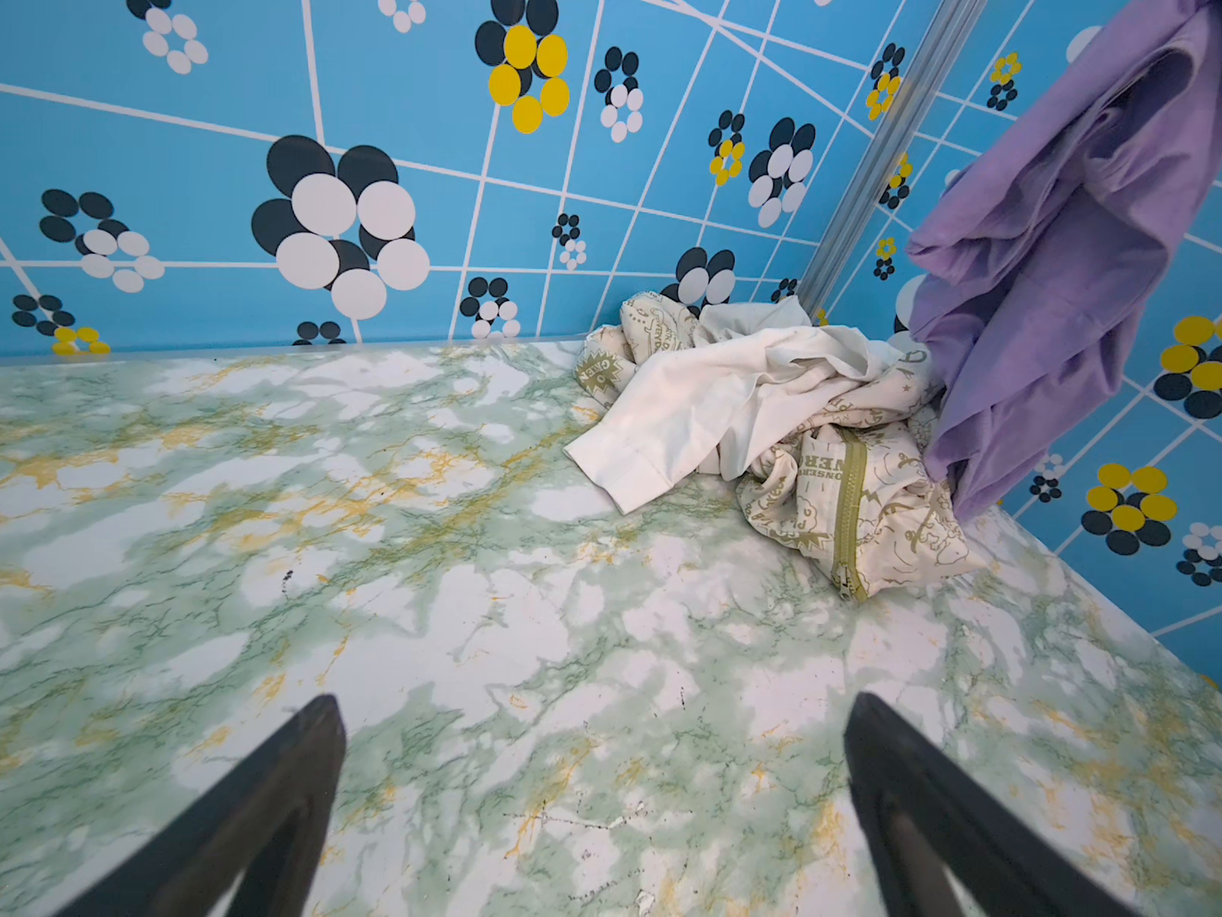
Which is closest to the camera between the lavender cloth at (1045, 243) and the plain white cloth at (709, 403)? The lavender cloth is closer.
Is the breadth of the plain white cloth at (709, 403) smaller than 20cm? yes
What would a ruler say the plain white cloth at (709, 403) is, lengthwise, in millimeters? That's around 280mm.
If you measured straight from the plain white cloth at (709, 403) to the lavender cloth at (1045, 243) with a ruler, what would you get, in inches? About 10.8in apart.
